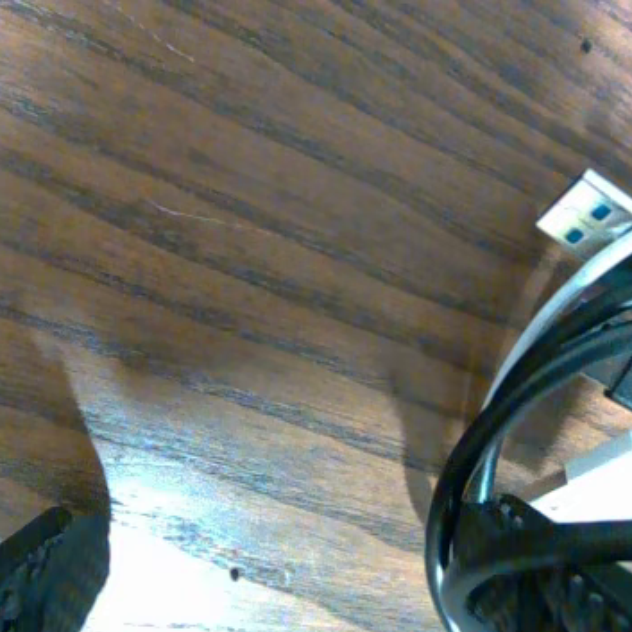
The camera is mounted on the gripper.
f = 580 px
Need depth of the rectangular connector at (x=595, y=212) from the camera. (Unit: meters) Looking through the camera, the rectangular connector at (x=595, y=212) is about 0.103 m away.
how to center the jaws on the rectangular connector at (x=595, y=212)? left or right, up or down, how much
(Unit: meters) Getting the TCP in line with the rectangular connector at (x=595, y=212) takes 0.059 m right and 0.045 m up.
